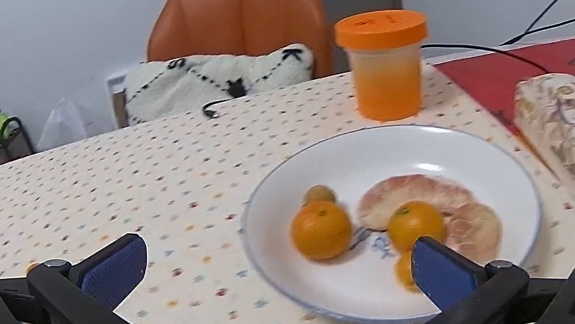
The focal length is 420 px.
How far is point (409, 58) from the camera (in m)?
0.42
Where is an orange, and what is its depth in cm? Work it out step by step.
Pixel: (321, 226)
Edge pixels: (292, 240), (349, 221)
Apparent span = sqrt((349 - 292)^2 + (240 - 221)^2) = 60 px
Physical span ≈ 4.1 cm
Depth = focal length * physical span / apparent span = 420 * 4.1 / 60 = 28.7 cm
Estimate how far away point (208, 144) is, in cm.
49.6
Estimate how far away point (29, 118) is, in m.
1.79
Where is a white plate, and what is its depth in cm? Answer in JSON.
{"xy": [355, 286], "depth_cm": 25.8}
